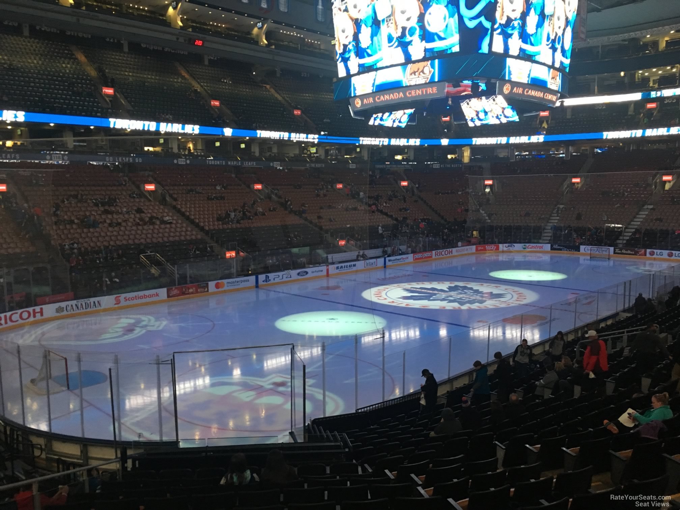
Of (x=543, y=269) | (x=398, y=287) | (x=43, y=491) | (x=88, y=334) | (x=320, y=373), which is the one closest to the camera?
(x=43, y=491)

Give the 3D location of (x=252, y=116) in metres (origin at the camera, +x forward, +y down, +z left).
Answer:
(36.53, -9.13, 5.81)

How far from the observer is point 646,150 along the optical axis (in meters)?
44.9

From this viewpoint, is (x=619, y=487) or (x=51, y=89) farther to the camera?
(x=51, y=89)

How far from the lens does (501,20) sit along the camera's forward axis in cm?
1531

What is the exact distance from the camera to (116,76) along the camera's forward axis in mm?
32625

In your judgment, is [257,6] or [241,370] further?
[257,6]

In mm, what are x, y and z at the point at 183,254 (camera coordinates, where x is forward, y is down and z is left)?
(25625, -39, 7265)

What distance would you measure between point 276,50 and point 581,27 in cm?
1956

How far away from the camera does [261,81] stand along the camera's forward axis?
4175 centimetres

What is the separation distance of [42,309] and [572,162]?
42.8m

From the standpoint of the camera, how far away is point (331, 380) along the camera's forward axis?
1070cm

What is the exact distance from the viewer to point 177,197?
27.9m

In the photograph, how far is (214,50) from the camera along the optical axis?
1419 inches

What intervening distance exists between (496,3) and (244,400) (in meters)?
12.3

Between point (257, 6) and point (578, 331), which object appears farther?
point (257, 6)

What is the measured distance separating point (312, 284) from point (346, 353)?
17593 mm

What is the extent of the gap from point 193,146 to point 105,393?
2413cm

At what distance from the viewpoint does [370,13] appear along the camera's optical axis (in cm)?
1628

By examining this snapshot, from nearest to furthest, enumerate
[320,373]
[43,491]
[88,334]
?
[43,491] → [320,373] → [88,334]

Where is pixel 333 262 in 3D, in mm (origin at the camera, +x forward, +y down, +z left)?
(30797, 423, 367)

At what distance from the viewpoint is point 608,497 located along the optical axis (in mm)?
3969

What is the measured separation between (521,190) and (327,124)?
55.1 feet
